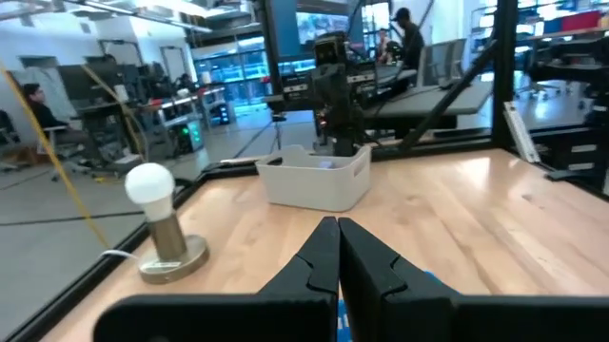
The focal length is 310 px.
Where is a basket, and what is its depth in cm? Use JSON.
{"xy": [314, 181], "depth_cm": 52.9}
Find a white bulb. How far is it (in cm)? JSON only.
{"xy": [148, 181], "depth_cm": 39.8}
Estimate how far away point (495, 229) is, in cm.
42.2
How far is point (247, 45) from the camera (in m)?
5.050
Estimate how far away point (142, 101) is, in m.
4.575
